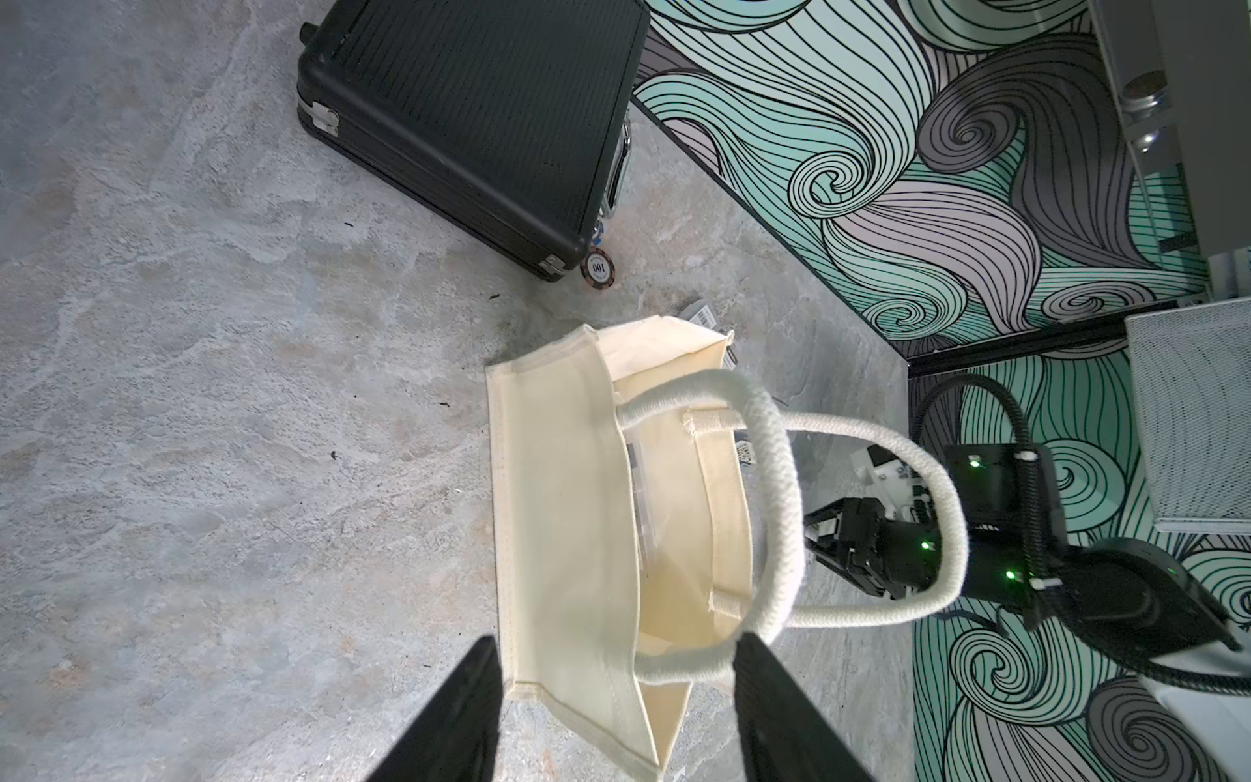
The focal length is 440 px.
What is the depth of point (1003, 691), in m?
0.67
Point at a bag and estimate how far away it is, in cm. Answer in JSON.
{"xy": [619, 411], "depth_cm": 24.3}
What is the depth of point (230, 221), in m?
0.27
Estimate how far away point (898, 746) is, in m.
0.65
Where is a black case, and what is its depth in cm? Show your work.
Position in the image: (471, 96)
Opposite edges: (322, 140), (626, 140)
Size in the image = 626 - 322 = 304 px
Actual size ≈ 24.1 cm
Distance from the camera = focal length · actual size / size in the image = 440 · 24.1 / 304 = 34.9 cm
